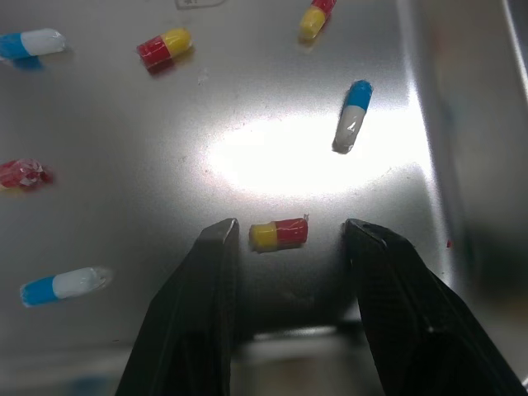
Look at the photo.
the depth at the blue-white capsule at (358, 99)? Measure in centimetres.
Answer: It's roughly 10.4 centimetres from the lens.
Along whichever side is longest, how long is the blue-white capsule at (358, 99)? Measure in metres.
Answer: About 0.024 metres, I think.
